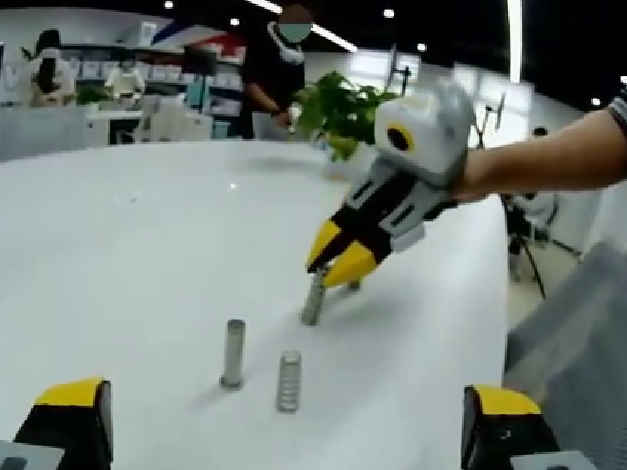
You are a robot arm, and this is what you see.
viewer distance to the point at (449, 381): 24.1 centimetres
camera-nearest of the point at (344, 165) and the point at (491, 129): the point at (344, 165)
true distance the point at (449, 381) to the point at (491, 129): 433.8 centimetres
